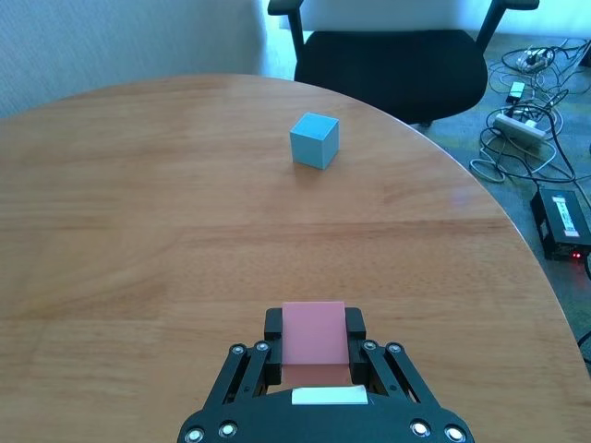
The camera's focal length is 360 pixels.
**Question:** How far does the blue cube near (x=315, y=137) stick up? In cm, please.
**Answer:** about 3.1 cm

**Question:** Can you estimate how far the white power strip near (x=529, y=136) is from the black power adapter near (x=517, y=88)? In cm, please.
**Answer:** about 38.3 cm

